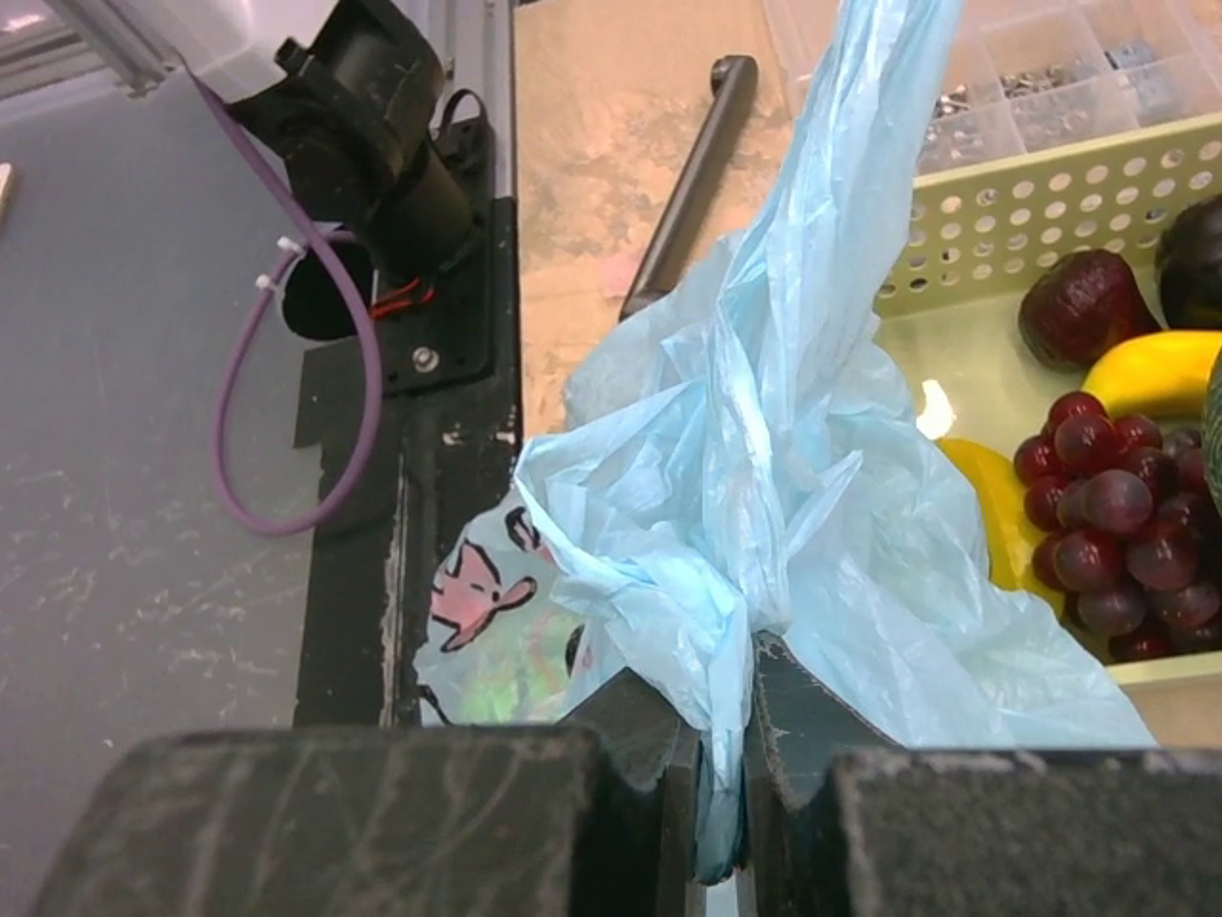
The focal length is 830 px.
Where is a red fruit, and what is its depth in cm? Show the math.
Position in the image: (1085, 438)
Opposite edges: (1057, 454), (1118, 433)
Apparent span = √((1118 - 1057)² + (454 - 433)²) = 65 px
True span ≈ 2.1 cm
Depth = focal length · true span / apparent span = 830 · 2.1 / 65 = 26.8 cm
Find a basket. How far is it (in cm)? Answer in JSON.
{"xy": [1091, 195], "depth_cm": 34.8}
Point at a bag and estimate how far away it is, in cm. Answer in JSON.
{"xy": [749, 505], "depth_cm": 10.9}
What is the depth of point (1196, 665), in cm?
24.1
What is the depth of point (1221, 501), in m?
0.229
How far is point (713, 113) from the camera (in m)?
0.466
